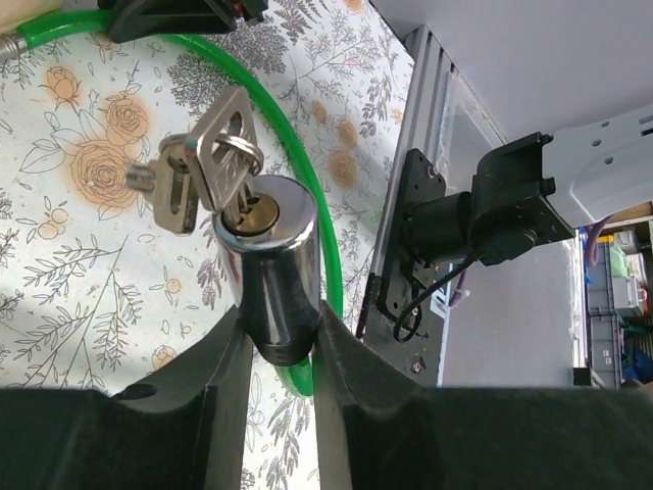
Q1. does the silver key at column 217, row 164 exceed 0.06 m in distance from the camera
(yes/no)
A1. yes

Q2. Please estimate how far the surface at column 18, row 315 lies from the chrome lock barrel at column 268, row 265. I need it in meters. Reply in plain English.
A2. Measured in 3D, the distance from the surface at column 18, row 315 to the chrome lock barrel at column 268, row 265 is 0.176 m.

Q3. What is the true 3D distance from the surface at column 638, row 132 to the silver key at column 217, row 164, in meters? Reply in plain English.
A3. As the crow flies, the surface at column 638, row 132 to the silver key at column 217, row 164 is 0.332 m.

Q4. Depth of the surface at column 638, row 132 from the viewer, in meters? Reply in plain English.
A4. The surface at column 638, row 132 is at a depth of 0.313 m.

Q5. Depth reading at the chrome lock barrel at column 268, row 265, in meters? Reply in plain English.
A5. The picture puts the chrome lock barrel at column 268, row 265 at a depth of 0.096 m.

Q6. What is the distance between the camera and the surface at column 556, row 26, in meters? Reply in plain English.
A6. Looking through the camera, the surface at column 556, row 26 is about 0.573 m away.

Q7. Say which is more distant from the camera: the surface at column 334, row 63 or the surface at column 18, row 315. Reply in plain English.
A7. Of the pair the surface at column 334, row 63 and the surface at column 18, row 315, the one farther out is the surface at column 334, row 63.

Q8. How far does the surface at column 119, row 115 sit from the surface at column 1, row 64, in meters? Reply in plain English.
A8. The actual distance between the surface at column 1, row 64 and the surface at column 119, row 115 is close to 0.064 m.

